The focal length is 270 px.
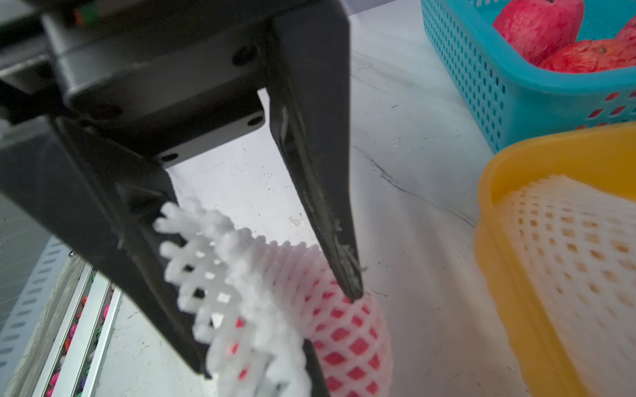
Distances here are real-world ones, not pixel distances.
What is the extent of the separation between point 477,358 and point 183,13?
0.218 m

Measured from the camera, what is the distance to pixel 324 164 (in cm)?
7.6

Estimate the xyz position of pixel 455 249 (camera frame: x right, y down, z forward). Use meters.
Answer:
(0.104, 0.037, 0.221)

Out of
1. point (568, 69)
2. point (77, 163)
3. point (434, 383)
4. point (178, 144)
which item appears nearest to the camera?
point (77, 163)

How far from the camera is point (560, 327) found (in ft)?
0.409

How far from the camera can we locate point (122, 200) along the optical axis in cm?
7.4

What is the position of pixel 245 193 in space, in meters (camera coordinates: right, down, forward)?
(-0.081, -0.005, 0.292)

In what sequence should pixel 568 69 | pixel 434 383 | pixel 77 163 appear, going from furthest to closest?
pixel 568 69
pixel 434 383
pixel 77 163

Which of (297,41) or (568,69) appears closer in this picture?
(297,41)

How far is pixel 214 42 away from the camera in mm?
64

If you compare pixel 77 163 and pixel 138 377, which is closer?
pixel 77 163

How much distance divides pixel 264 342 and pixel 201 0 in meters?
0.080

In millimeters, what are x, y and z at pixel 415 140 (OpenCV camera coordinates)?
(99, -56, 296)

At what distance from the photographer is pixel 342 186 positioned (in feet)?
0.260

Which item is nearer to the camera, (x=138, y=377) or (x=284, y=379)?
(x=284, y=379)

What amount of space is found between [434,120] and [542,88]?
6.01 inches

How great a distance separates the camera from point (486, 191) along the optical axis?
0.557 ft

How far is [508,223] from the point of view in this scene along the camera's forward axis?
0.562 ft

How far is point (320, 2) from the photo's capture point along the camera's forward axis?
67 millimetres

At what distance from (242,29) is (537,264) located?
0.159m

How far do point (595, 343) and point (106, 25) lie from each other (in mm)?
183

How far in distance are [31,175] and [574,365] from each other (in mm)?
192

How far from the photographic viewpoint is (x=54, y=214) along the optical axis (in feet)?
0.198
